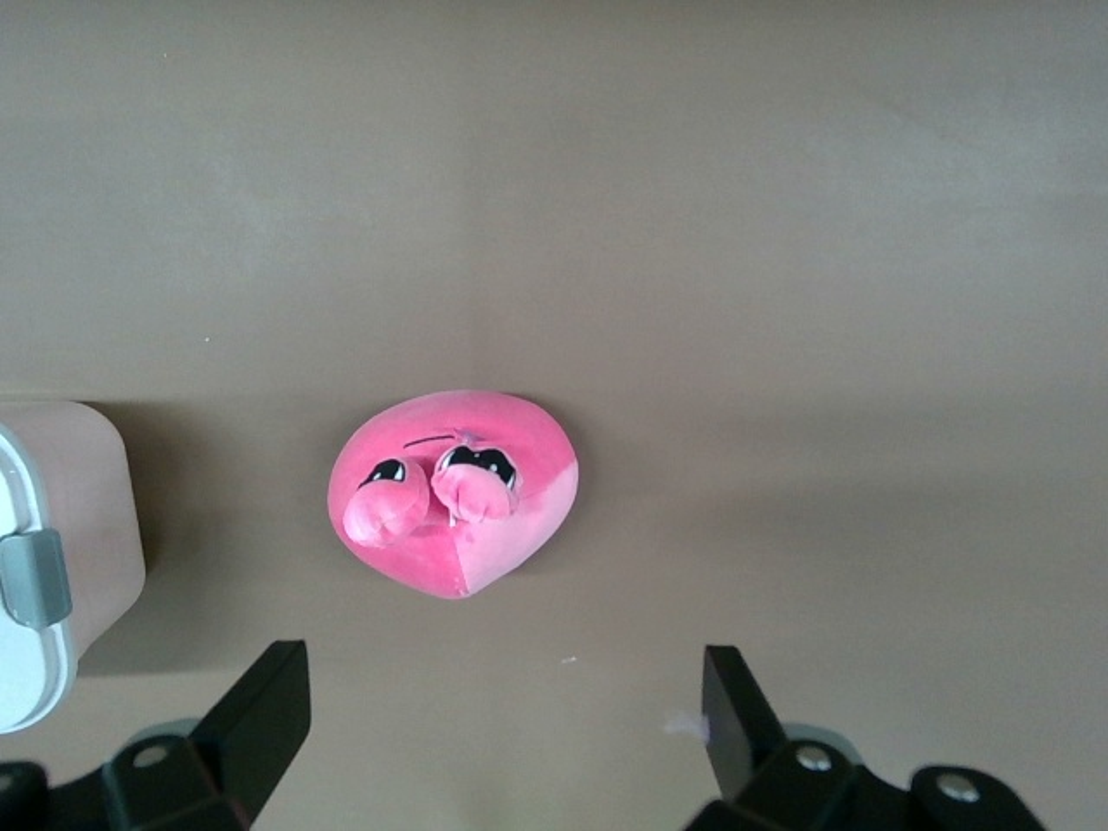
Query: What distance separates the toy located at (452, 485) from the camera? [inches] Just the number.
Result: 16
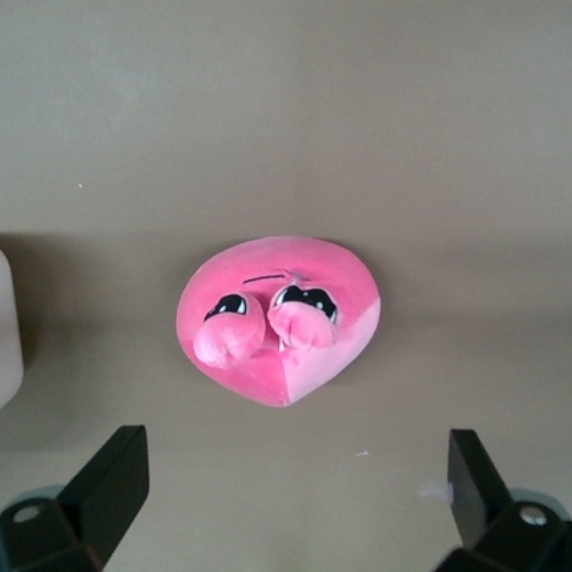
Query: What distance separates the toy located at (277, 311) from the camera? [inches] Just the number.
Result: 15
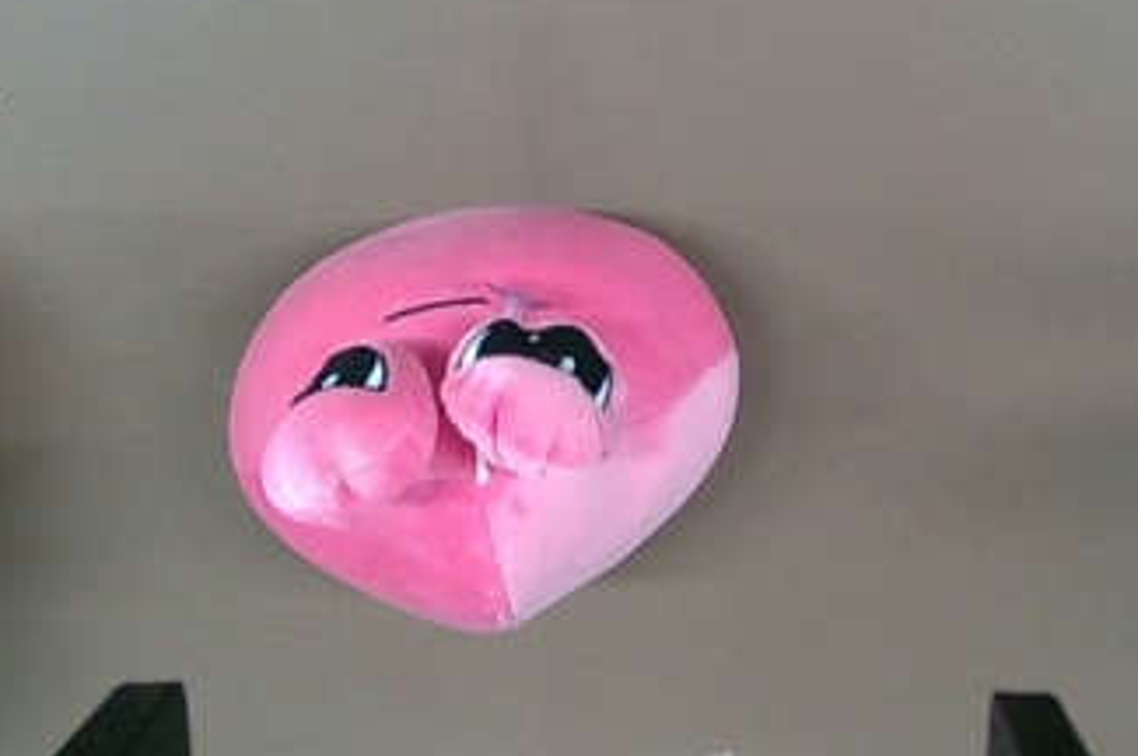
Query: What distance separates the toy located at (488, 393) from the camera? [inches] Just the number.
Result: 15
